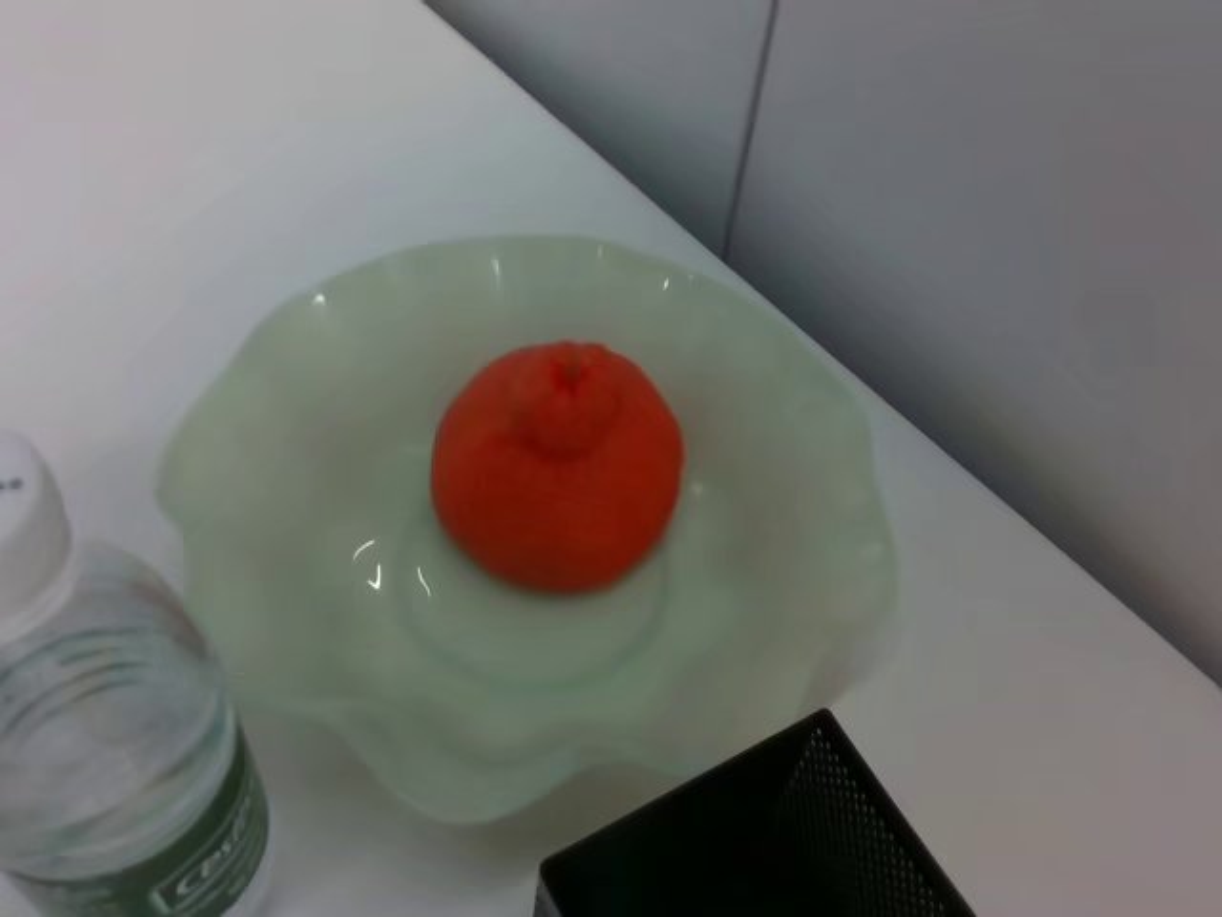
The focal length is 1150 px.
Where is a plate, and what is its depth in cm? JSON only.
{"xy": [785, 480], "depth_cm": 42.1}
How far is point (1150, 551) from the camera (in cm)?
44.1
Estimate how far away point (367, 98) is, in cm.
55.1
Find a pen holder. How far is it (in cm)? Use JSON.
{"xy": [764, 851], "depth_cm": 24.3}
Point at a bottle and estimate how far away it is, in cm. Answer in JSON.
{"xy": [117, 765], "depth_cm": 23.1}
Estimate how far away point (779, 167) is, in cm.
48.8
